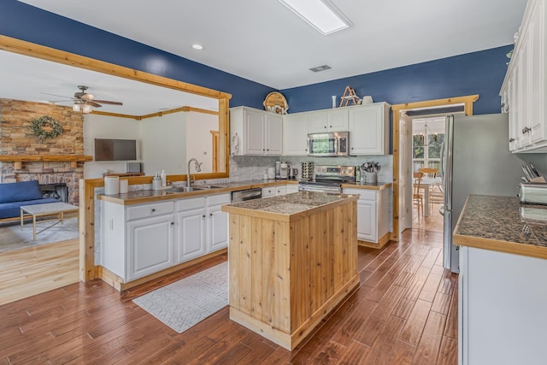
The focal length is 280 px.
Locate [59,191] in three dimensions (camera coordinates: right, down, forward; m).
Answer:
(-5.29, 0.23, 6.94)

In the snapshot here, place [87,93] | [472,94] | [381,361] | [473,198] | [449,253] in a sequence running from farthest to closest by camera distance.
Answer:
1. [87,93]
2. [472,94]
3. [449,253]
4. [473,198]
5. [381,361]

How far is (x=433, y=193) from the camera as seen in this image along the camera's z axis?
8.51m

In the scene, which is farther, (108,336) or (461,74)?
(461,74)

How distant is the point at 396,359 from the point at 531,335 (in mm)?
915

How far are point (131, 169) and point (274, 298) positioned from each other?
7891 millimetres

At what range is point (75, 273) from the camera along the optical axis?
125 inches

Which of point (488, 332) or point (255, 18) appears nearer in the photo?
point (488, 332)

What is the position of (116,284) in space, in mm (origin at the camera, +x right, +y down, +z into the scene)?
(-1588, 1030, 2842)

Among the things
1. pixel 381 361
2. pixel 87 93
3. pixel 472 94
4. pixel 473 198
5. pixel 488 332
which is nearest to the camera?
pixel 488 332

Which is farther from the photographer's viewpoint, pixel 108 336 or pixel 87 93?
pixel 87 93

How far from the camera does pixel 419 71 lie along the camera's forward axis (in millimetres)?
4199

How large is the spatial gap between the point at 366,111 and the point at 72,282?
443cm

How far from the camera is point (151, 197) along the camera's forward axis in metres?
2.92

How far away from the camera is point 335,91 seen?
16.5 feet

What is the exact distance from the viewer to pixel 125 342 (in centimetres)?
200

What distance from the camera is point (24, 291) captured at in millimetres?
2748

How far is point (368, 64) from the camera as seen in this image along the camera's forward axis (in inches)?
166

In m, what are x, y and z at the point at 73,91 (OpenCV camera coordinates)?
(-4.14, -1.87, 5.80)

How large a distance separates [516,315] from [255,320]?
1.57m

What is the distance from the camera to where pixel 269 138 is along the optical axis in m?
5.11

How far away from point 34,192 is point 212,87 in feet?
15.6

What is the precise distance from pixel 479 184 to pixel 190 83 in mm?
3804
